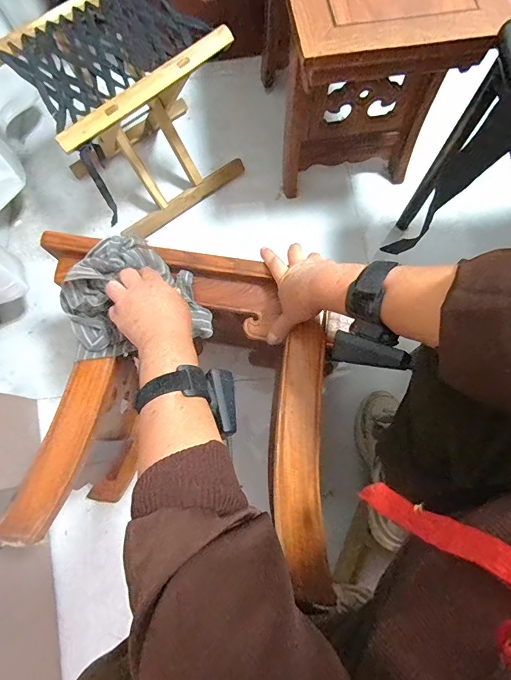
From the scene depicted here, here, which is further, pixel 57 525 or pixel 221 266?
pixel 57 525

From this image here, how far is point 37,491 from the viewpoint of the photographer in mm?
440

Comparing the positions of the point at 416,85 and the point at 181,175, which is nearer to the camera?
the point at 416,85

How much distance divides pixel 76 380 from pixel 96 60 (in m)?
0.507

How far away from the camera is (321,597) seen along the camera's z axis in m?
0.420

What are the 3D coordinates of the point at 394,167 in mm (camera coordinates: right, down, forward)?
(313, -391, 849)

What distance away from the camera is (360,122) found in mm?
736

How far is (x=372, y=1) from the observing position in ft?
1.658

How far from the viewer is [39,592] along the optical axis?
654 millimetres

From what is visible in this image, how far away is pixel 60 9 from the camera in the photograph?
1.982ft

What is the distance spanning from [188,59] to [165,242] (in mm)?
362

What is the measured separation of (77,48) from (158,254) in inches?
15.86

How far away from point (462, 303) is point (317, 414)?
236 millimetres

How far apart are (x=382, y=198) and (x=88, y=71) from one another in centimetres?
65.1

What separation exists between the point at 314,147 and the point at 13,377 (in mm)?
776

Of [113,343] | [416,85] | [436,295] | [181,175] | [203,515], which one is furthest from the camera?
[181,175]

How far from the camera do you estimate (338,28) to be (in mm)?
488

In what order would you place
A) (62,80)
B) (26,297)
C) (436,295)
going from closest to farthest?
1. (436,295)
2. (62,80)
3. (26,297)

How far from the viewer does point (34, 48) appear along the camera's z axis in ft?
1.932

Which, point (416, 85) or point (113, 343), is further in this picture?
point (416, 85)

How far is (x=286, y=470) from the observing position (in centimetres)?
45.7

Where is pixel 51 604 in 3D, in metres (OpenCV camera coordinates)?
(-0.344, 0.444, 0.659)

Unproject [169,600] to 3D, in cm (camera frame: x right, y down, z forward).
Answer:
(-4.8, 14.6, 22.1)
